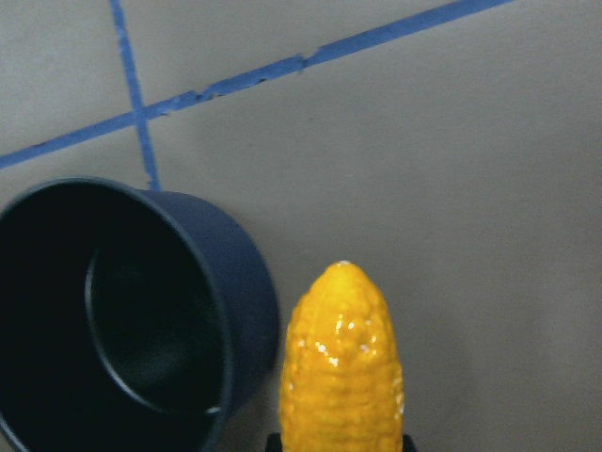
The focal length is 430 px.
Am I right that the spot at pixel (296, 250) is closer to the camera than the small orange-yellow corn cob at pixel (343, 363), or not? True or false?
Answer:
false
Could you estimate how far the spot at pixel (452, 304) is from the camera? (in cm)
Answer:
The spot at pixel (452, 304) sits about 25.7 centimeters away.
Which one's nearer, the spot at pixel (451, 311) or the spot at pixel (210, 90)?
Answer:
The spot at pixel (451, 311) is nearer the lens.
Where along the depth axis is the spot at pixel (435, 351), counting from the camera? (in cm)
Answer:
26.1 centimeters.
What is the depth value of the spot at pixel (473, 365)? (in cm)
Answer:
Close to 25.6 centimeters.
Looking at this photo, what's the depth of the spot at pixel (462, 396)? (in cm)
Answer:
I'd estimate 25.8 centimeters.
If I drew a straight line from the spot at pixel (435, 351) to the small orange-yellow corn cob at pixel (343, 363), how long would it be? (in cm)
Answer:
My estimate is 16.1 centimeters.
